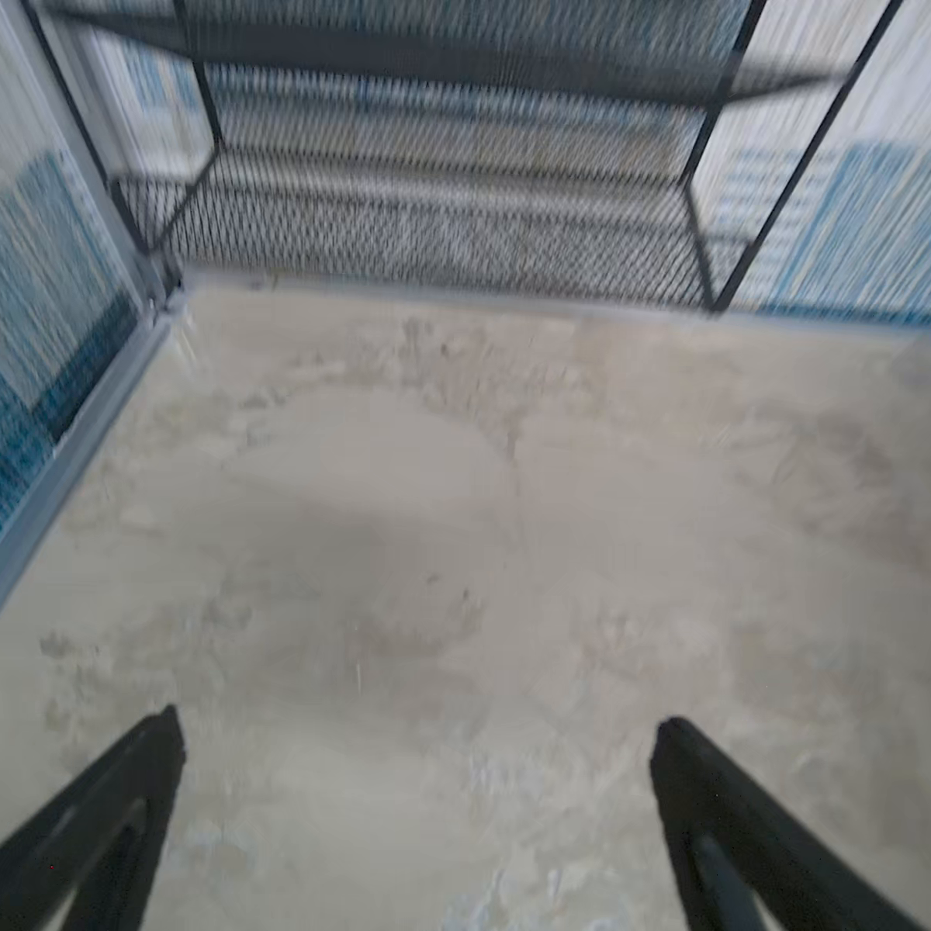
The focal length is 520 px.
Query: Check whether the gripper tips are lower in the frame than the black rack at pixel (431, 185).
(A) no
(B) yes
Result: (B)
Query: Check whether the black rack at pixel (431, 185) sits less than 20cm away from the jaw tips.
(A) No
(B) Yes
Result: (A)
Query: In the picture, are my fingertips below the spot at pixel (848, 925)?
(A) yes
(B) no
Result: (B)
